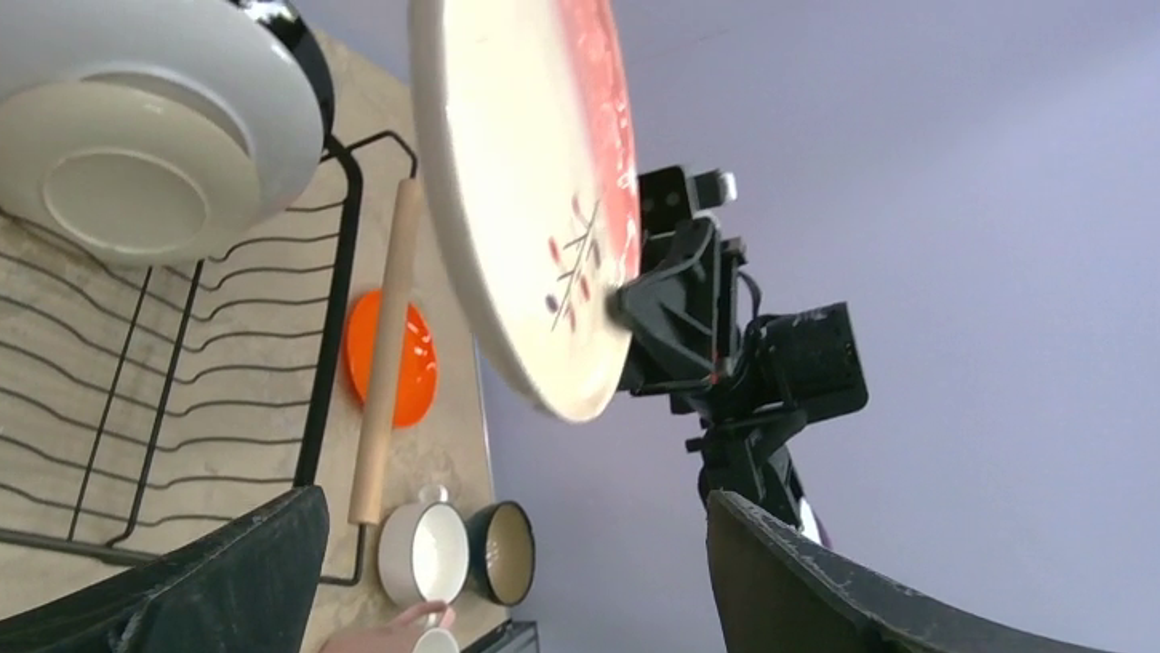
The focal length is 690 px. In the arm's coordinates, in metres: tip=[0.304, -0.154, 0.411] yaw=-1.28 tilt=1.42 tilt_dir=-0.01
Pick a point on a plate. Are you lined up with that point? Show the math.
Plate: at (533, 192)
Spot straight below the gripper: left of the picture
Error right in the picture ~ 0.048 m
Error up in the picture ~ 0.122 m
Picture right, in the arm's axes = (cos(yaw), sin(yaw)) = (cos(-1.28), sin(-1.28)) = (0.287, -0.958)
Picture up, in the arm's axes = (-sin(yaw), cos(yaw)) = (0.958, 0.287)
Move = error right * picture right + error up * picture up = 0.048 * (0.287, -0.958) + 0.122 * (0.958, 0.287) = (0.131, -0.011) m
New position = tip + move = (0.304, -0.154) + (0.131, -0.011) = (0.435, -0.165) m
Length of the move = sqrt(0.131**2 + (-0.011)**2) = 0.131 m
Lined up (within 0.02 m)? 0.131 >= 0.02, so no
